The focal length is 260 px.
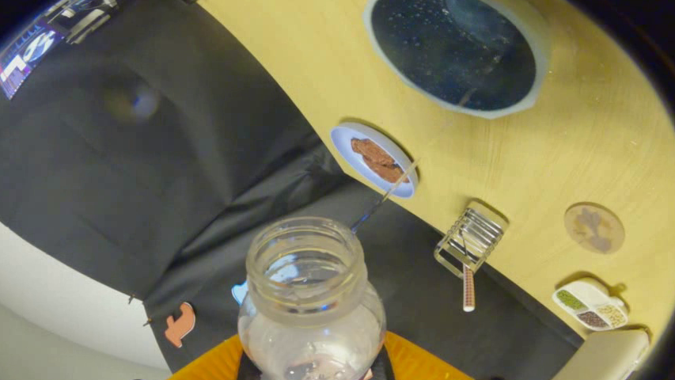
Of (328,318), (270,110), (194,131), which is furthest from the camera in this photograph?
(270,110)

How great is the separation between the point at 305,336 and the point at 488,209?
35.2cm

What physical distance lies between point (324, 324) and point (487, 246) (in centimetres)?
33.1

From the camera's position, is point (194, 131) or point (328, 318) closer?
point (328, 318)

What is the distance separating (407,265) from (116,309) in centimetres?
199.4

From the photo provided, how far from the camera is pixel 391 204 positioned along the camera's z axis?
2.818 feet

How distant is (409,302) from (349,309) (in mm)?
684

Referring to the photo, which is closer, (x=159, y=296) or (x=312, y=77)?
(x=312, y=77)

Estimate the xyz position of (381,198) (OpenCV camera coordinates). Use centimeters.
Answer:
(15.0, 3.0, 87.2)

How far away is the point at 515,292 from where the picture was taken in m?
0.528

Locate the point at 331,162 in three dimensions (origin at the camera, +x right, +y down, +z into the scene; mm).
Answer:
(-25, -132, 1078)

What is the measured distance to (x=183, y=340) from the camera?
947mm

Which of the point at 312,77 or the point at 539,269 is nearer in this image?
the point at 539,269

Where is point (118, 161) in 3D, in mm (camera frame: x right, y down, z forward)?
(-875, -186, 774)

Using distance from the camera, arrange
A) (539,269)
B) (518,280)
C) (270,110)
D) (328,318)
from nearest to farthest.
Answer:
(328,318), (539,269), (518,280), (270,110)

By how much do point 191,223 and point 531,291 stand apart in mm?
1433

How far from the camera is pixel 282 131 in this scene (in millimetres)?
1187

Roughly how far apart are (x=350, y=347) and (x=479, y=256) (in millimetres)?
308

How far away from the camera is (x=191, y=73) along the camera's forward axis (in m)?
0.743

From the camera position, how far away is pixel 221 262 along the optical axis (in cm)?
110.5

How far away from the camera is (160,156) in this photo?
90.1 centimetres

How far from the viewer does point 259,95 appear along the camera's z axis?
0.993m

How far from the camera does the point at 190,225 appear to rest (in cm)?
120.4
